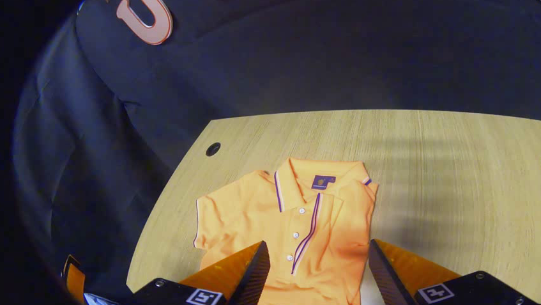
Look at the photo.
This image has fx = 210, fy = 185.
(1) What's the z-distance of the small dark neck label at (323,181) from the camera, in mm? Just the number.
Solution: 355
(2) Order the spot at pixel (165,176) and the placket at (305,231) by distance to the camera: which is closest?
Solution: placket at (305,231)
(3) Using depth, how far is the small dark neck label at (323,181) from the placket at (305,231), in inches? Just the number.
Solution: 4.3
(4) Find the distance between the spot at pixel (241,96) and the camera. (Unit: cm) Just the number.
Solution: 54.2
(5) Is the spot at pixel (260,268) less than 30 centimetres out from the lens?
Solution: yes
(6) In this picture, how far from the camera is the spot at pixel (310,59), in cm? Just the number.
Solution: 34.2
